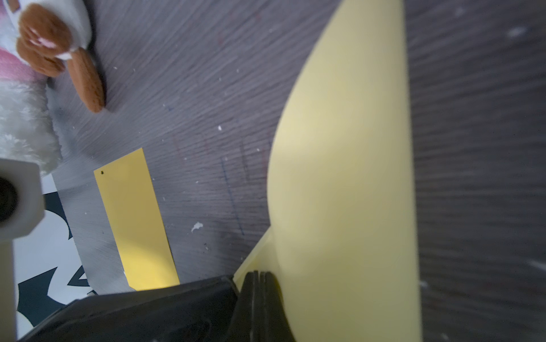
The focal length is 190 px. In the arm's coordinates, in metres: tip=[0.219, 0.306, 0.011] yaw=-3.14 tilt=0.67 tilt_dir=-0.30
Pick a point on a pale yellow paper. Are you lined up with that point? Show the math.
Pale yellow paper: pixel (124, 182)
Where the gripper would land if it went straight down: (266, 278)
Gap right in the image: about -0.162 m
Gap up in the image: about 0.016 m
Image right, in the arm's axes = (cos(yaw), sin(yaw)) = (cos(-3.14), sin(-3.14)) = (-1.000, -0.002)
Image up, in the arm's axes = (-sin(yaw), cos(yaw)) = (0.002, -1.000)
Move = gap right * image right + gap up * image up = -0.162 * (-1.000, -0.002) + 0.016 * (0.002, -1.000) = (0.162, -0.016) m
Target = tip + move = (0.219, 0.306) + (0.162, -0.016) = (0.381, 0.290) m
Distance to move = sqrt(0.162^2 + (-0.016)^2) = 0.163 m
Lined up (within 0.02 m)? 0.163 >= 0.02, so no
